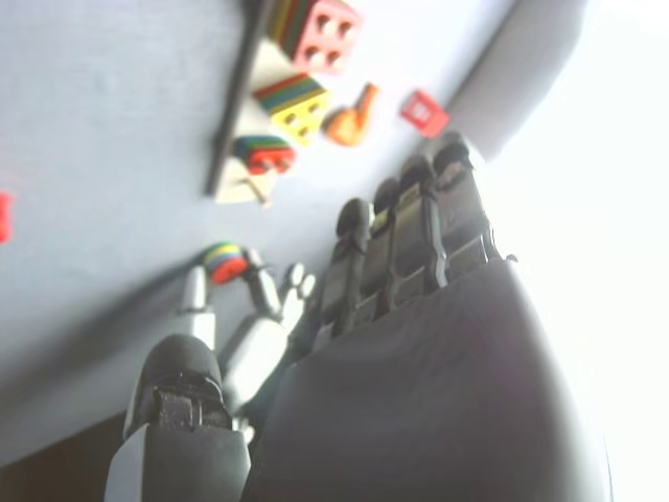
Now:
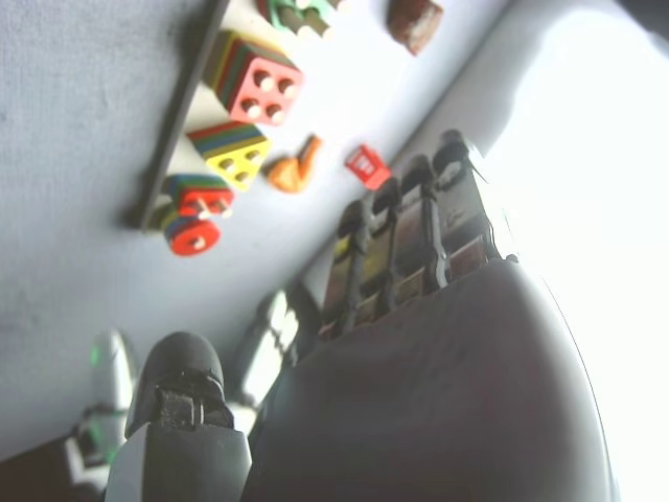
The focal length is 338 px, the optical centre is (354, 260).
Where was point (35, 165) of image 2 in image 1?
[126, 133]
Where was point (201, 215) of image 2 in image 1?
[267, 175]
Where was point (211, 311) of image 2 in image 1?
[278, 270]
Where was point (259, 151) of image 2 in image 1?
[320, 104]
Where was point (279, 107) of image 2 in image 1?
[340, 53]
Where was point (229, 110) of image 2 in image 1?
[293, 60]
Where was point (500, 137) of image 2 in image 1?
[569, 67]
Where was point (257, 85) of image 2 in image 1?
[319, 30]
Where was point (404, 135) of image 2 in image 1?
[461, 76]
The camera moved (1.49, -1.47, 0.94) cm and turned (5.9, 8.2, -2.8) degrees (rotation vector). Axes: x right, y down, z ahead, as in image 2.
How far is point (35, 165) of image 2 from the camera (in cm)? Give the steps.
Match in image 1: (126, 133)
Lens distortion: too large to triangulate
Depth by eye ≈ 22.1 cm
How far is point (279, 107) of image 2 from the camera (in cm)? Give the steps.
Match in image 1: (340, 53)
Lens distortion: small
With the camera's turn undone = (340, 53) rotated by (-5.9, -8.2, 2.8) degrees = (302, 94)
Shift in x = 302 - 279 = 23 px
Pixels from centre = 302 - 354 = -52 px
Depth = (focal length * move right - pixels from centre * move ahead) / shift = (338 * 1.49 - (-52) * 0.94) / 23 = (503.62 - (-48.88)) / 23 = 552.5 / 23 = 24.0 cm
